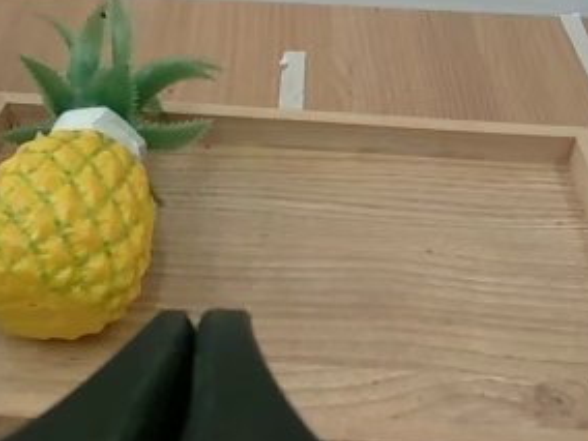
[INFO] camera range to pixel <471, 226>: 32 centimeters.
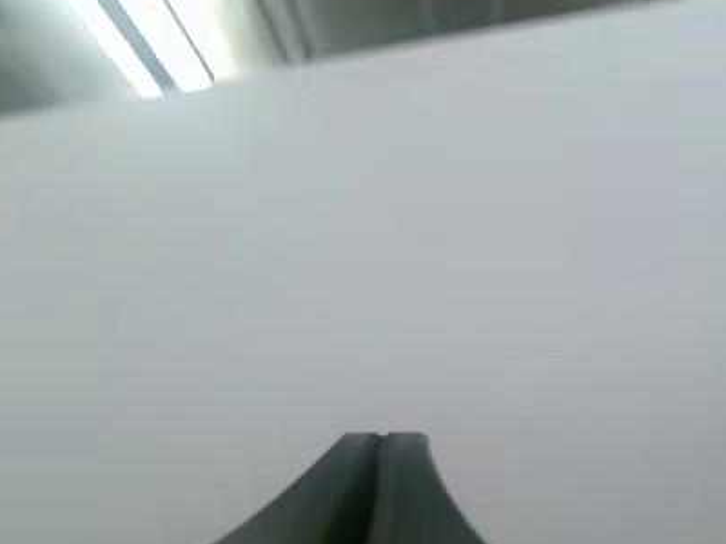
[INFO] camera range to pixel <302, 383>: 54 centimeters.
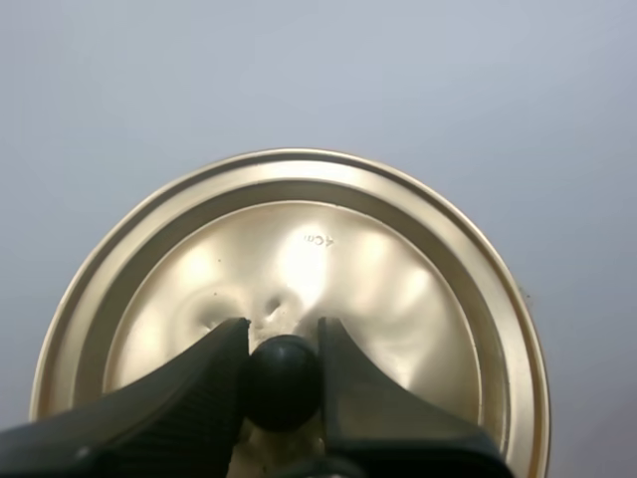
[INFO] camera range to pixel <369, 74>: 32 centimeters.
